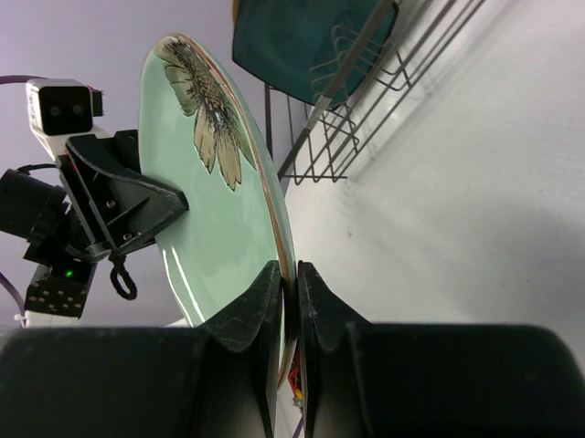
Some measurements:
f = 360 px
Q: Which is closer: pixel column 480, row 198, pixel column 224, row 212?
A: pixel column 224, row 212
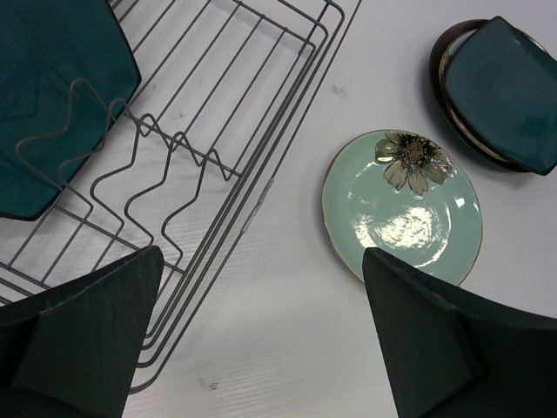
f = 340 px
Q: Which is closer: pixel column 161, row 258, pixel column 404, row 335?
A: pixel column 404, row 335
